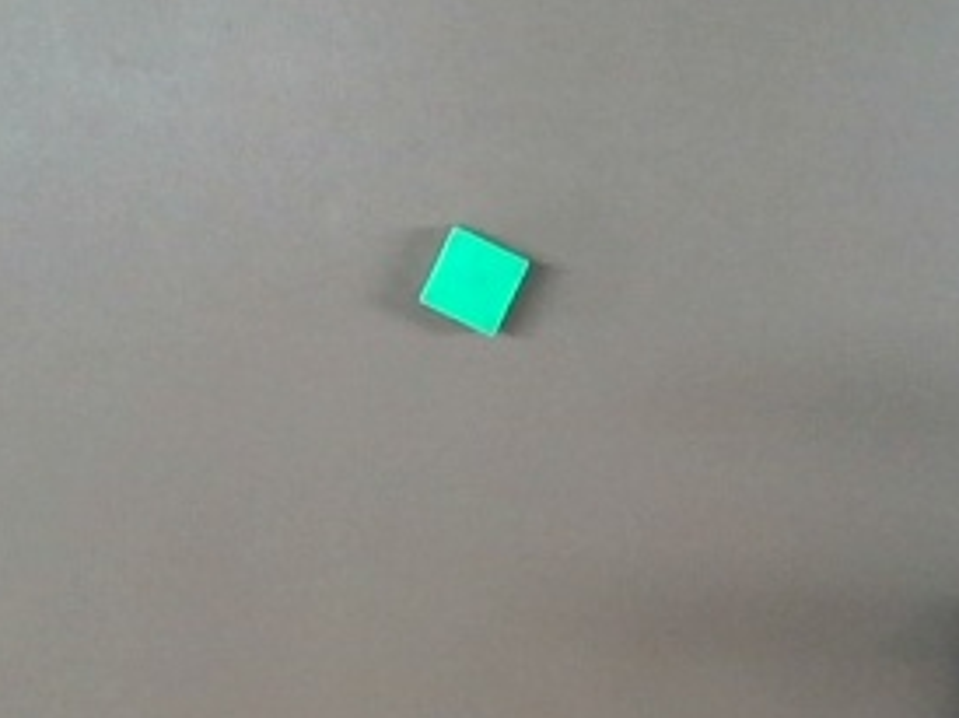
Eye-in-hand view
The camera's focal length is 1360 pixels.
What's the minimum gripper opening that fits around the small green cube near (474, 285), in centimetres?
3.6

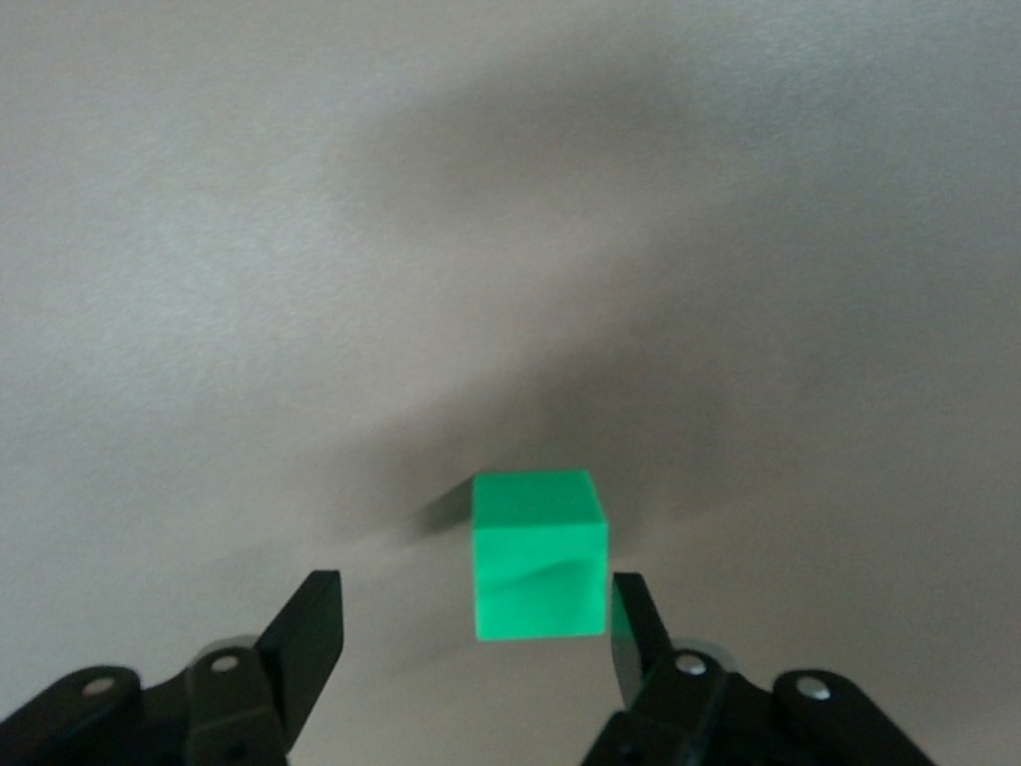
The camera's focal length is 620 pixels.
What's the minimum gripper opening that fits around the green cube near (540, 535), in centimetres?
3.3

